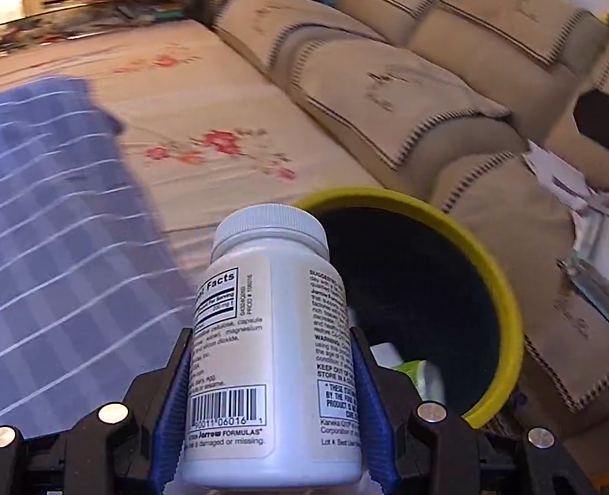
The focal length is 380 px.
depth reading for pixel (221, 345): 8.9 cm.
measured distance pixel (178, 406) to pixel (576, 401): 94.3 cm.
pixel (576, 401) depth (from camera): 67.0 cm.
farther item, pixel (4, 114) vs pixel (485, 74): Pixel (485, 74).
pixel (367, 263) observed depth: 39.6 cm.
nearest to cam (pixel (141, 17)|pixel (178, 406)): Pixel (178, 406).
